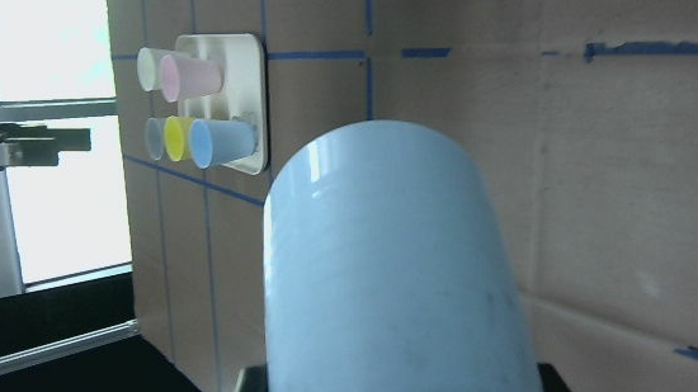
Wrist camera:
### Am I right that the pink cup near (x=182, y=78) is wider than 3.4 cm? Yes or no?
Yes

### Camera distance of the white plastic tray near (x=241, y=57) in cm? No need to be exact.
93 cm

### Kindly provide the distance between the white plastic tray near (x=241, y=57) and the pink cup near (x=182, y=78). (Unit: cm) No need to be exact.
11 cm

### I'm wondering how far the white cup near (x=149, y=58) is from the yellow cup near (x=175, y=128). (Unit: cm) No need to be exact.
15 cm

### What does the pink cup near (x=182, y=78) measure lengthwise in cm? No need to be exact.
10 cm

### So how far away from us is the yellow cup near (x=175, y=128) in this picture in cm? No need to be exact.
98 cm

